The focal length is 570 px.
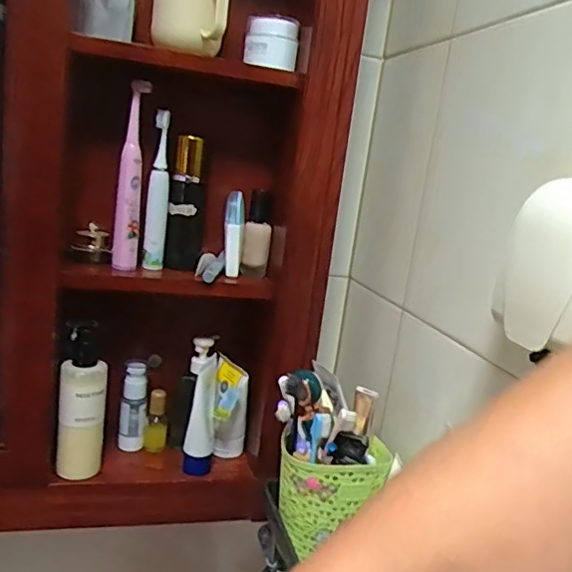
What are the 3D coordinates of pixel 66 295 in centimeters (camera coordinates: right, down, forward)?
(-23.6, 1.0, 61.3)

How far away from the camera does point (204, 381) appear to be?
0.699 m

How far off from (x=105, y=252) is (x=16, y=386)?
0.178 m

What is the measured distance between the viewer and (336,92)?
63.3 centimetres

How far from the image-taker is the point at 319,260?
2.244 ft

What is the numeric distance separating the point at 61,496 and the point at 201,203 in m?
0.386

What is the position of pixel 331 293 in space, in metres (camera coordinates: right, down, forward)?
(0.065, 0.011, 0.815)

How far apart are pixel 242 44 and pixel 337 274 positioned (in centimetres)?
32.7

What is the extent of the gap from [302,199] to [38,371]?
35.6cm

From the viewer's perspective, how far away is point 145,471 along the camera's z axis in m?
0.732

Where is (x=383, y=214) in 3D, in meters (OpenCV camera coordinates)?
(0.127, -0.093, 0.745)

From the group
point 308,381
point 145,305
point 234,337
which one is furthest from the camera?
point 234,337

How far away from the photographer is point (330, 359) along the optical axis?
854mm

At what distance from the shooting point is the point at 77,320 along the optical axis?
2.141 feet

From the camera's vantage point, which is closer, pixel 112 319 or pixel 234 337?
pixel 112 319

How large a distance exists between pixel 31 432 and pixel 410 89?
601 millimetres

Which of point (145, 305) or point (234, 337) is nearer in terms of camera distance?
point (145, 305)

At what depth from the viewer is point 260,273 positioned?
0.719 metres

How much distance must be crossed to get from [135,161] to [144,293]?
159 millimetres

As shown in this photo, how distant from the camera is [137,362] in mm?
738

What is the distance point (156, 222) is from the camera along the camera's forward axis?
67.9 centimetres

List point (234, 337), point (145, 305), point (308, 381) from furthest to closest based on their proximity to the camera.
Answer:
1. point (234, 337)
2. point (145, 305)
3. point (308, 381)
